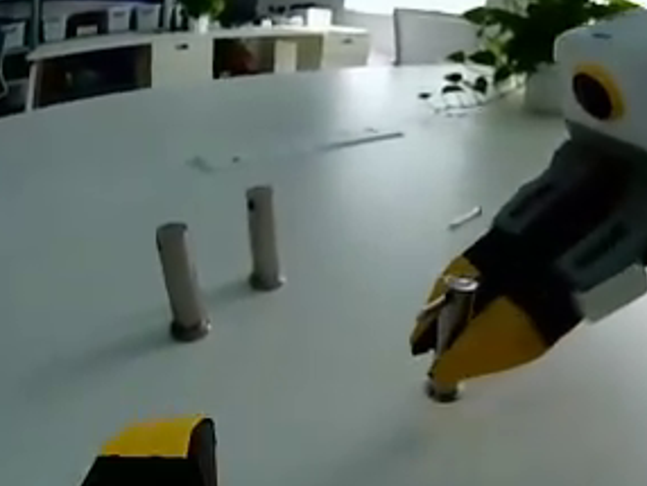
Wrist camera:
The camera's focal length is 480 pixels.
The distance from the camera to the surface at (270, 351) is 0.27 metres.
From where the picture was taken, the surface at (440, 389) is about 0.23 metres away.
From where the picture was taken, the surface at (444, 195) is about 0.47 metres away.
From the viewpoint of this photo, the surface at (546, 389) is 0.23 metres away.
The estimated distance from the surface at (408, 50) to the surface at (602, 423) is 1.69 metres.
